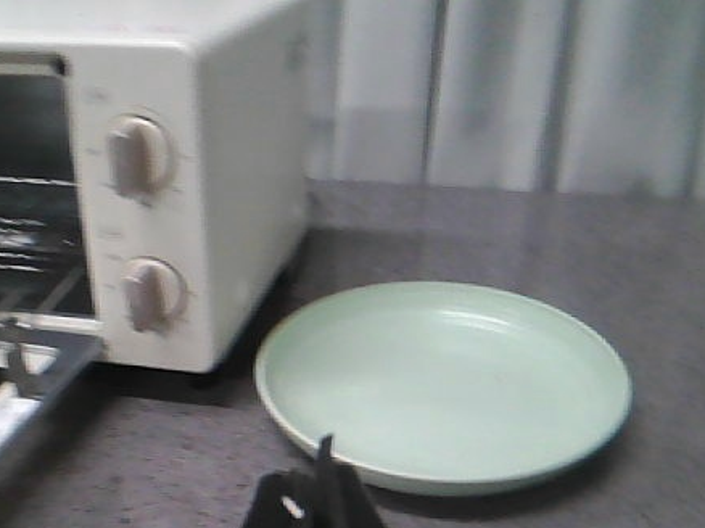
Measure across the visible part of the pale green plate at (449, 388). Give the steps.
Physical span ≈ 19.1 cm
Edge pixels: (256, 378), (630, 398)
Span in the image = sqrt((630 - 256)^2 + (398 - 378)^2) = 375 px
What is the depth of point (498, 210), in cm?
69.7
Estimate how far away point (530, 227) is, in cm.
66.2
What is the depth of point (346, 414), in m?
0.433
